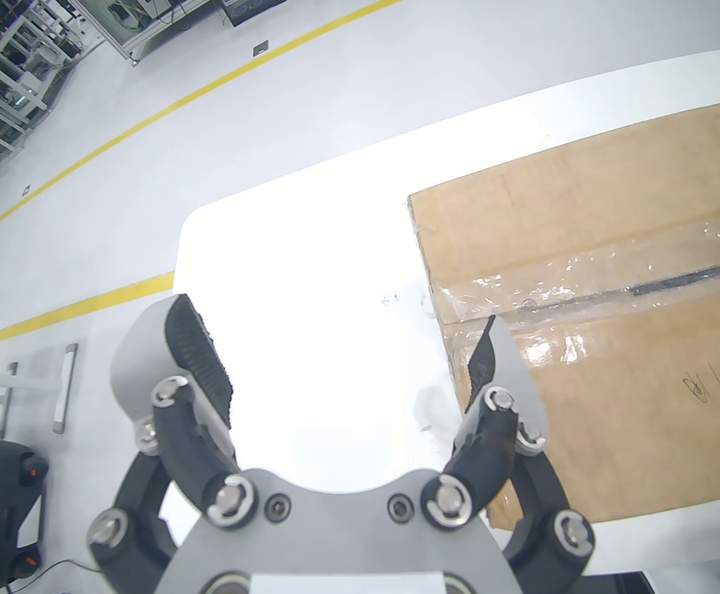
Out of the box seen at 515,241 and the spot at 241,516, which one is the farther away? box seen at 515,241
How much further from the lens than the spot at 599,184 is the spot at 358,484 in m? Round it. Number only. 0.13
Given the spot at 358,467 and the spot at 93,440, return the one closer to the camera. spot at 358,467
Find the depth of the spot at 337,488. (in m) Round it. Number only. 0.34
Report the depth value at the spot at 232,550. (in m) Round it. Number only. 0.05
